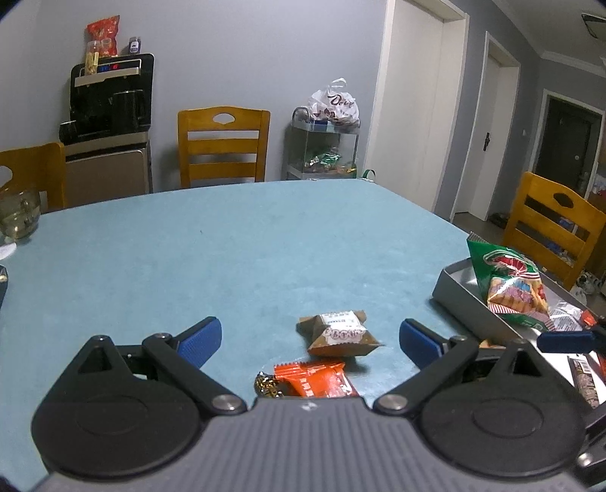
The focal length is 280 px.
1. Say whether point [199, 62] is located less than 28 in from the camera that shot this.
no
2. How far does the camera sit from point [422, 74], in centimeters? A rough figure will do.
176
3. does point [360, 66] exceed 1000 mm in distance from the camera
yes
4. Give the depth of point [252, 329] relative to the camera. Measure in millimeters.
243
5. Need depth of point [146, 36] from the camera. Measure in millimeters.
838
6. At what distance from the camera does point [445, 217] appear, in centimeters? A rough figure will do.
255
